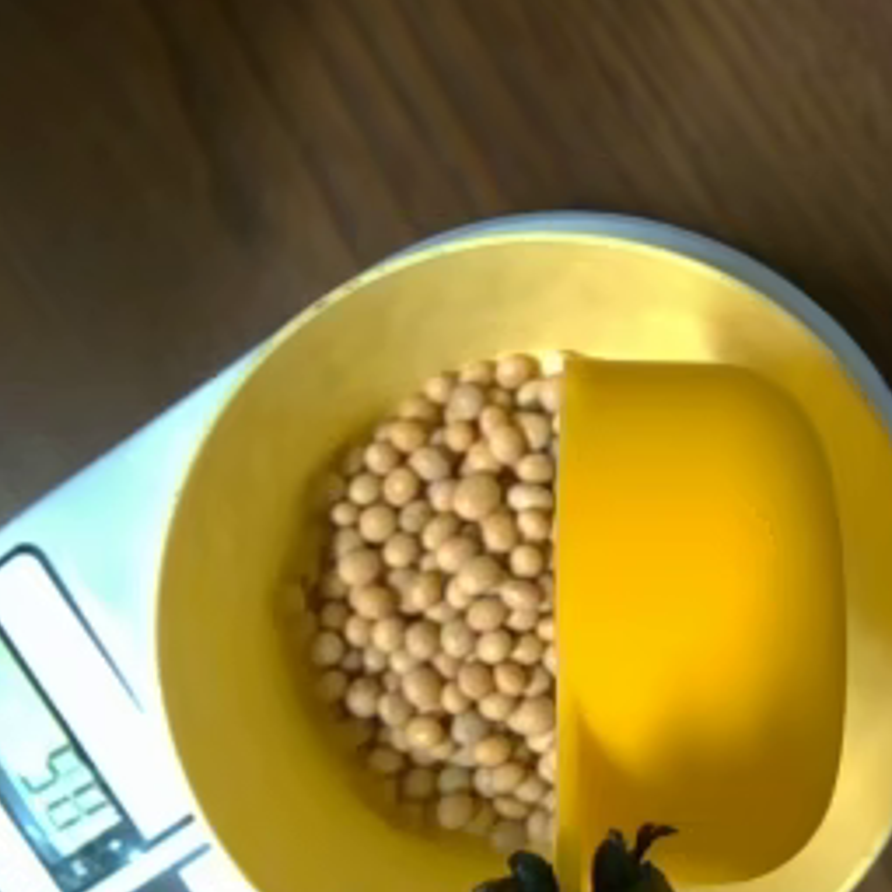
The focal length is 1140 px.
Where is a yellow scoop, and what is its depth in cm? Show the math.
Location: (704, 610)
Opposite edges: (701, 365), (701, 883)
Size in the image = 883 - 365 = 518 px
Actual size ≈ 5.4 cm
Distance = focal length × actual size / size in the image = 1140 × 5.4 / 518 = 11.9 cm
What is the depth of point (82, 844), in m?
0.24
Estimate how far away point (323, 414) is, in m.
0.19
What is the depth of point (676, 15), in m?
0.25
